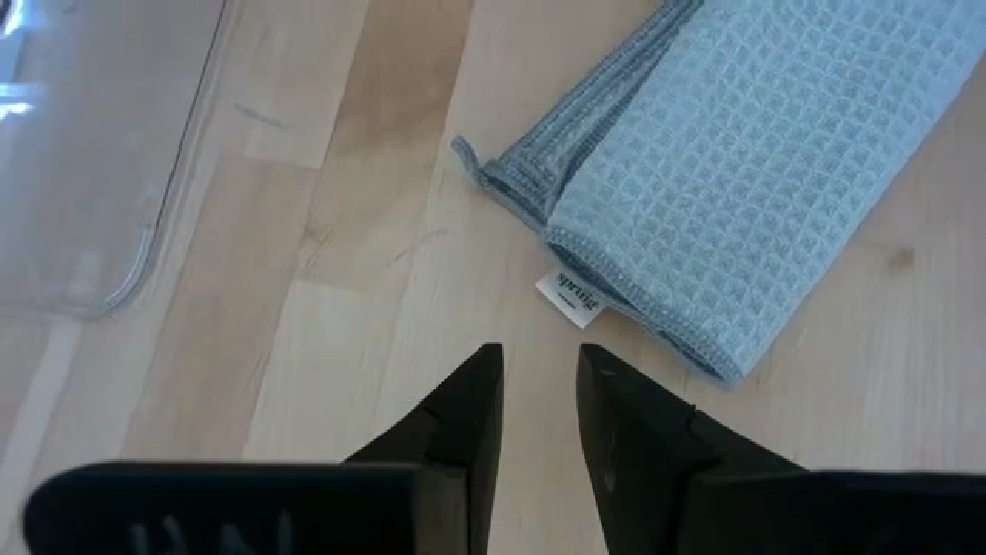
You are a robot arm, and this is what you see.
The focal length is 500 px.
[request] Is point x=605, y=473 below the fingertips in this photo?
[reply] yes
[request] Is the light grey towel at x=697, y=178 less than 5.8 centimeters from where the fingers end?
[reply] no
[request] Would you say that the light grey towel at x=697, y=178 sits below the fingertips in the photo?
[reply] no
